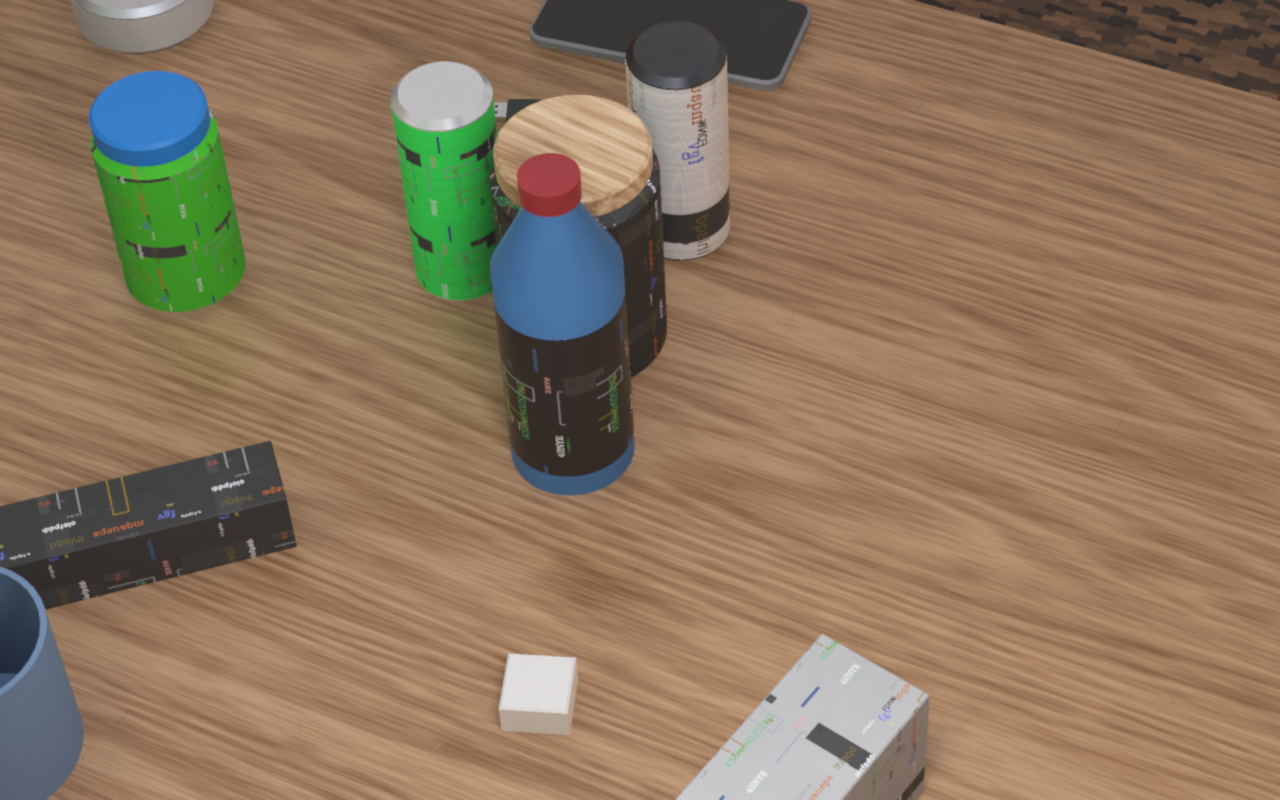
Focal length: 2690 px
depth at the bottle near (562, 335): 1.29 m
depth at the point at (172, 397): 1.44 m
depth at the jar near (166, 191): 1.41 m
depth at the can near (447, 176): 1.40 m
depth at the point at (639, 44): 1.41 m
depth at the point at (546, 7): 1.63 m
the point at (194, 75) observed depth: 1.61 m
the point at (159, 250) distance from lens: 1.44 m
